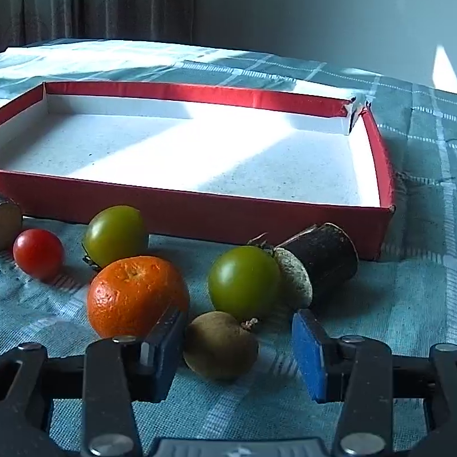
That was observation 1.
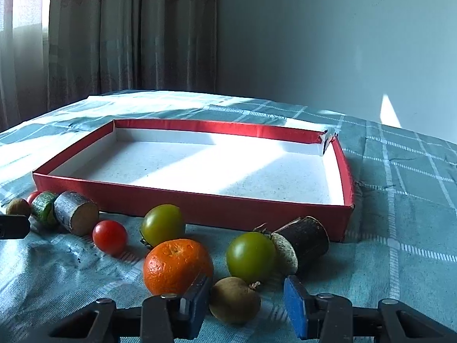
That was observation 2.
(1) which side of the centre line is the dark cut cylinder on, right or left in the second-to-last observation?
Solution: Right.
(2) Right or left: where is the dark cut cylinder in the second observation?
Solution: Right.
